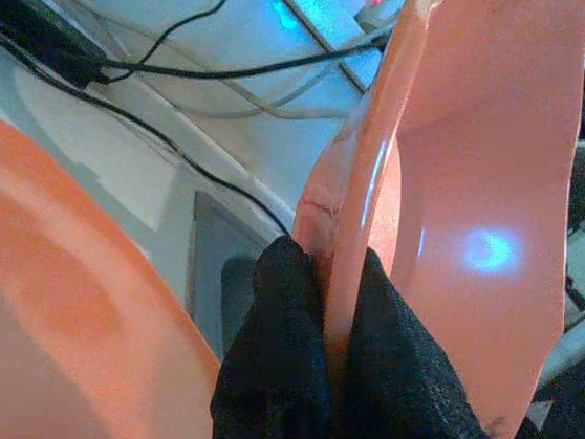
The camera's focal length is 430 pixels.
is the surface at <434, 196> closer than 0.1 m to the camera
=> no
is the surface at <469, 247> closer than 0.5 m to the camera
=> yes
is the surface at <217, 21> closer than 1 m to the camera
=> yes
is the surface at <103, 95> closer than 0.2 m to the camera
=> no
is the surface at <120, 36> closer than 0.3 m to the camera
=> no
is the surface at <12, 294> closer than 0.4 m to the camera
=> yes
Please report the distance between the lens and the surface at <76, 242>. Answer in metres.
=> 0.209 m
